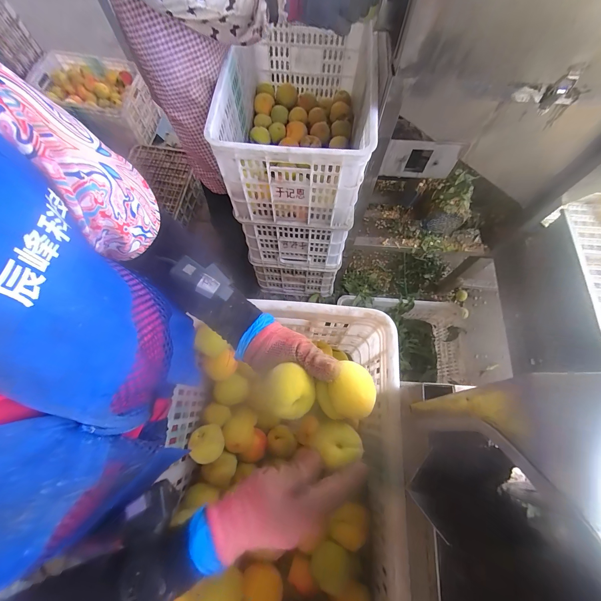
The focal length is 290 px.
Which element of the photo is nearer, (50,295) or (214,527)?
(50,295)

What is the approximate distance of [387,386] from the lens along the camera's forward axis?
0.422 metres

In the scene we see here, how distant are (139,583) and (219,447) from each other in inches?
9.93

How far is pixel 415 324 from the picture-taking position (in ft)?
4.797

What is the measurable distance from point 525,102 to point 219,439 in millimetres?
921

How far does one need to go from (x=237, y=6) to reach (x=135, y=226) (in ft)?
1.507

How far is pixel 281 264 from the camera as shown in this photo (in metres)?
1.069

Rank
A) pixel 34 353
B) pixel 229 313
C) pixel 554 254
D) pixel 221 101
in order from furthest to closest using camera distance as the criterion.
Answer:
pixel 554 254 → pixel 221 101 → pixel 229 313 → pixel 34 353

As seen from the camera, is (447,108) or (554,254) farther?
(554,254)

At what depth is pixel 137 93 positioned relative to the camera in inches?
61.98

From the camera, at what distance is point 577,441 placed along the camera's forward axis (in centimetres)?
14.4

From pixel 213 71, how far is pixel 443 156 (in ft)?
1.928

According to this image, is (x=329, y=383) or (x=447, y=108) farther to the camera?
(x=447, y=108)

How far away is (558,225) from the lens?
1.011m

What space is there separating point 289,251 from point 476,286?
3.552ft

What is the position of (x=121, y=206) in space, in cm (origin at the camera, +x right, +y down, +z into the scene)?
(-16.5, -8.6, 26.5)

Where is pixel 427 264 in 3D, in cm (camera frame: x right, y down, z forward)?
(68.8, -19.6, 155.9)

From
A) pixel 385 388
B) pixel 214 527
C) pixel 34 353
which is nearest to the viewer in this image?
pixel 34 353

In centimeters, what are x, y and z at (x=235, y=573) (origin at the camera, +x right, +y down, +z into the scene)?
(-9.4, 39.5, 41.8)

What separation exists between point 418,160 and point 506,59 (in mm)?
427

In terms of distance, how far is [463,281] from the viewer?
1.501 meters

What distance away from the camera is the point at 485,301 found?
156.0cm

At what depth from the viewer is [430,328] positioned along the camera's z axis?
1.419 m
